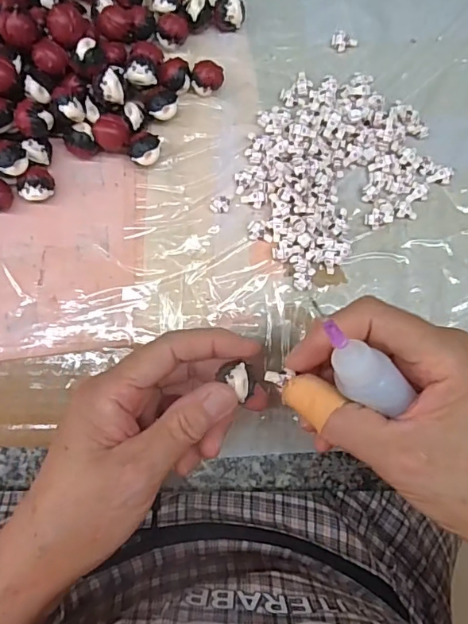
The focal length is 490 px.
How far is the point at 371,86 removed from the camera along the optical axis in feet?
1.056

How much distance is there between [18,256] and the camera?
11.31 inches

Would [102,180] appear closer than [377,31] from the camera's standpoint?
Yes

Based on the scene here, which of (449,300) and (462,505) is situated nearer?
(462,505)

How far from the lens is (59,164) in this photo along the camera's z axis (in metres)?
0.298

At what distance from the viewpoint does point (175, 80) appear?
0.963ft

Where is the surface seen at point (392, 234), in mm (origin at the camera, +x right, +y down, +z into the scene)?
(101, -50, 314)

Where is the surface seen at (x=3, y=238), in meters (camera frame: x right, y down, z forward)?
(-0.136, -0.044, 0.288)

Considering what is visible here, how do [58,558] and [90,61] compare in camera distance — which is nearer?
[58,558]

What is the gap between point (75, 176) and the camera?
0.980 feet

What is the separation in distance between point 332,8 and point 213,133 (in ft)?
0.402

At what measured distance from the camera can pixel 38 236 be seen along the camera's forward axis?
291 mm

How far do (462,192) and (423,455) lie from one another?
0.197 m

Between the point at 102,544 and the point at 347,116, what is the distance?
0.268 metres

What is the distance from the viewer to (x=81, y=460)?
0.688ft

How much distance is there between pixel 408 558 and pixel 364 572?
66 millimetres

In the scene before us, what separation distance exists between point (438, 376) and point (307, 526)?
7.84 inches

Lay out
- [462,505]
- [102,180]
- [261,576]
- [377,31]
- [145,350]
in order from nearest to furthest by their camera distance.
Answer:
1. [462,505]
2. [145,350]
3. [261,576]
4. [102,180]
5. [377,31]

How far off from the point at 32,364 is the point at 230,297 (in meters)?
0.121

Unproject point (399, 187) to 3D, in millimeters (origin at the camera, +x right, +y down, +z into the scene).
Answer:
(106, -79, 313)

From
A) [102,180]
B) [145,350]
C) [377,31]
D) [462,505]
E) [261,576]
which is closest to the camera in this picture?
[462,505]

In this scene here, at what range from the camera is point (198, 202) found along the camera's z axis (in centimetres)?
30.2

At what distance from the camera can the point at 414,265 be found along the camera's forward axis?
313 mm
